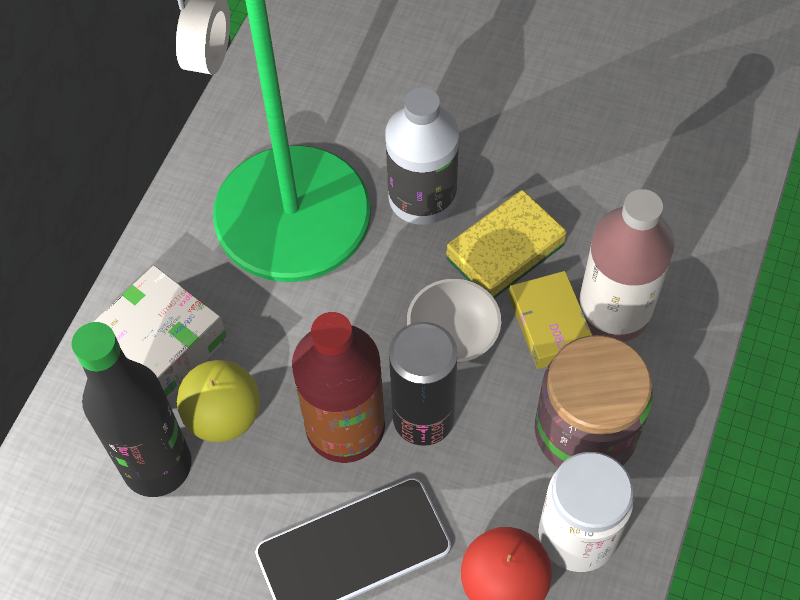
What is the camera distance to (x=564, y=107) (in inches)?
48.94

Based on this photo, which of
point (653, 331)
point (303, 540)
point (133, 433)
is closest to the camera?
point (133, 433)

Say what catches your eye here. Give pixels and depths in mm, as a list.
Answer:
- sponge (506, 244): 1139 mm

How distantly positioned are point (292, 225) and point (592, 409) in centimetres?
35.0

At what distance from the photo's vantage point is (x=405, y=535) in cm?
102.7

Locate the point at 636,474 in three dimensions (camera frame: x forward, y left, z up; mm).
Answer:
(1058, -199, -147)

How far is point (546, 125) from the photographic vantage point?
123.3 cm

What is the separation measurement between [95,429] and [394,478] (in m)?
0.257

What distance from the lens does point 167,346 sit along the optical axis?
3.523 feet

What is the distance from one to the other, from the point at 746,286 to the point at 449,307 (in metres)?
0.271

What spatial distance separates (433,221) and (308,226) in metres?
0.117

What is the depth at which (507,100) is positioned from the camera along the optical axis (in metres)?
1.249

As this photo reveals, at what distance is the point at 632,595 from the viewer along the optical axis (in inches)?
39.70

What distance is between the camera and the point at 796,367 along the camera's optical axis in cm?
184.3

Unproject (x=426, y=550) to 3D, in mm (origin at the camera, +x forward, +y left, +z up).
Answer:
(1021, -22, -203)

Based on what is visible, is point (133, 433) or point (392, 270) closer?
point (133, 433)

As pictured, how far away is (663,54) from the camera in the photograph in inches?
50.11

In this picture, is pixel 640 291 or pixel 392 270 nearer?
pixel 640 291
